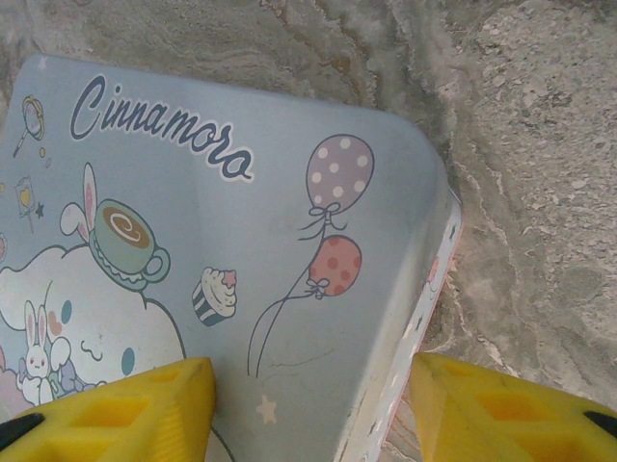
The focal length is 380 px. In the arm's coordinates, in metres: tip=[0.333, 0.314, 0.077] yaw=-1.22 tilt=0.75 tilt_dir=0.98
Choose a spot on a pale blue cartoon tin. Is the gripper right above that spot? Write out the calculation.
Pale blue cartoon tin: pixel (241, 241)
Where the gripper would land: (314, 373)
Offset right in the image ≈ -0.010 m
Offset up in the image ≈ 0.033 m
Image right, in the arm's axes = (cos(yaw), sin(yaw)) = (cos(-1.22), sin(-1.22)) = (0.344, -0.939)
Image up, in the arm's axes = (-sin(yaw), cos(yaw)) = (0.939, 0.344)
Move = offset right × image right + offset up × image up = -0.010 × (0.344, -0.939) + 0.033 × (0.939, 0.344) = (0.028, 0.021) m
New position = tip + move = (0.333, 0.314) + (0.028, 0.021) = (0.361, 0.335) m
Distance to move = √(0.028² + 0.021²) = 0.035 m
Lined up (within 0.02 m)? 0.035 ≥ 0.02, so no
